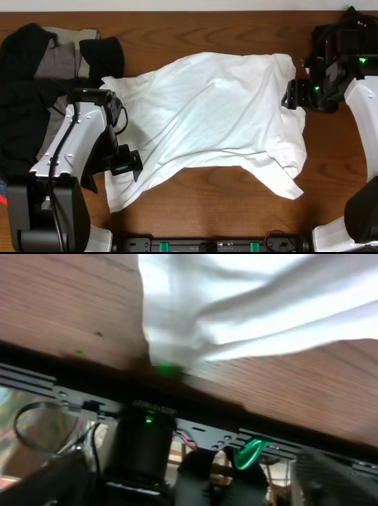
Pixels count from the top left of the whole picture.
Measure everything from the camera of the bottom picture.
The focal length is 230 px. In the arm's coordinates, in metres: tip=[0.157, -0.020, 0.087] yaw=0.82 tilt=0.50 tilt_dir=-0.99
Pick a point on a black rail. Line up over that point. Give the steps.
Black rail: pixel (36, 376)
Where the gripper would land: (210, 310)
Offset right in the image ≈ -0.174 m
Offset up in the image ≈ -0.090 m
Image right, in the arm's axes = (cos(yaw), sin(yaw)) = (cos(0.82), sin(0.82)) = (0.682, 0.731)
Image up, in the arm's axes = (-sin(yaw), cos(yaw)) = (-0.731, 0.682)
Move = offset right × image right + offset up × image up = -0.174 × (0.682, 0.731) + (-0.090) × (-0.731, 0.682) = (-0.053, -0.189) m
Goal = tip + move = (0.157, -0.020) + (-0.053, -0.189) = (0.104, -0.209) m
Length of the move = √((-0.053)² + (-0.189)²) = 0.196 m
Already lined up (within 0.02 m)? 0.196 ≥ 0.02, so no
